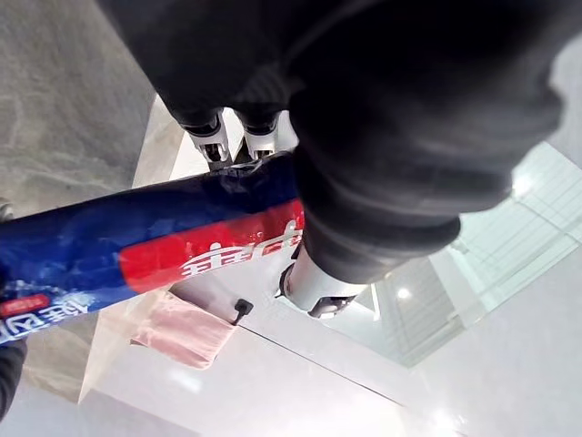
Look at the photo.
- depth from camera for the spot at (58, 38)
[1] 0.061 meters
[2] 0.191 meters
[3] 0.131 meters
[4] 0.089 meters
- [2]
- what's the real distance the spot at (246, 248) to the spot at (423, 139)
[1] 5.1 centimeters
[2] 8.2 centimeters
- [2]
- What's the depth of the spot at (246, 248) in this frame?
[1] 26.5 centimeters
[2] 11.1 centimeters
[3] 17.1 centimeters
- [2]
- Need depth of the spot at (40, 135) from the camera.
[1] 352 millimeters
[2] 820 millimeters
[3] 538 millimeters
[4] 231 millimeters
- [4]
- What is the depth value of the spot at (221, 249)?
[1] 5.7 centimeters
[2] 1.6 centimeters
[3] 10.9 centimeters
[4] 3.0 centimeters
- [3]
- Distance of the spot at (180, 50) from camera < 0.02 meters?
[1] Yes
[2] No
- [2]
